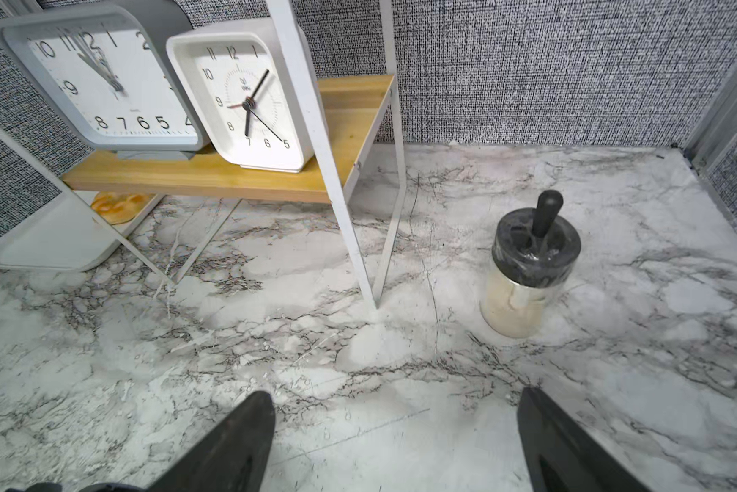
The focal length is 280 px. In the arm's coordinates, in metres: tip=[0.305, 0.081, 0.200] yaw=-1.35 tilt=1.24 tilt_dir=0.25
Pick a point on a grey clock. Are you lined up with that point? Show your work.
Grey clock: at (89, 51)
Spot straight below the gripper: (420, 487)
Offset right in the picture ~ -0.234 m
Offset up in the picture ~ 0.222 m
Picture right, in the arm's axes = (cos(yaw), sin(yaw)) = (cos(-1.35), sin(-1.35)) = (0.219, -0.976)
Picture up, in the arm's axes = (-sin(yaw), cos(yaw)) = (0.976, 0.219)
Move = offset right * picture right + offset up * picture up = -0.234 * (0.219, -0.976) + 0.222 * (0.976, 0.219) = (0.165, 0.277) m
Goal = tip + move = (0.305, 0.081) + (0.165, 0.277) = (0.470, 0.358) m
Length of the move = sqrt(0.165**2 + 0.277**2) = 0.322 m
Lined up (within 0.02 m)? 0.322 >= 0.02, so no
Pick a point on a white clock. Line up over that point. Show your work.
White clock: at (226, 59)
Spot straight below the gripper: (420, 487)
Offset right in the picture ~ -0.112 m
Offset up in the picture ~ 0.189 m
Picture right, in the arm's axes = (cos(yaw), sin(yaw)) = (cos(-1.35), sin(-1.35)) = (0.219, -0.976)
Picture up, in the arm's axes = (-sin(yaw), cos(yaw)) = (0.976, 0.219)
Move = offset right * picture right + offset up * picture up = -0.112 * (0.219, -0.976) + 0.189 * (0.976, 0.219) = (0.160, 0.151) m
Goal = tip + move = (0.305, 0.081) + (0.160, 0.151) = (0.465, 0.232) m
Length of the move = sqrt(0.160**2 + 0.151**2) = 0.220 m
Lined up before the move (within 0.02 m)? 0.220 >= 0.02, so no
